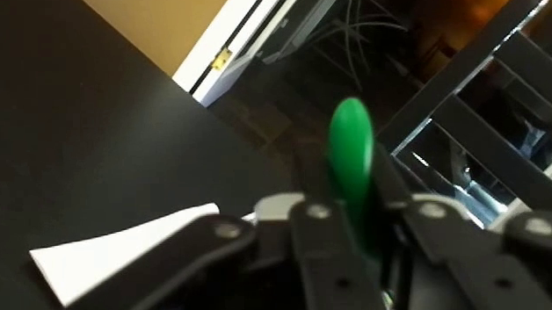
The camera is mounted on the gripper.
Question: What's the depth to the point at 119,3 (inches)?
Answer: 93.4

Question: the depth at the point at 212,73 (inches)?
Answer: 99.6

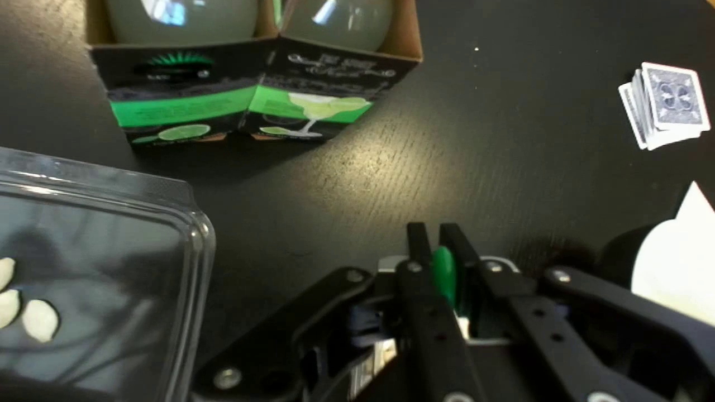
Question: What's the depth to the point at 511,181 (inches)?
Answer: 12.6

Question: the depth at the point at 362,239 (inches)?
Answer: 10.4

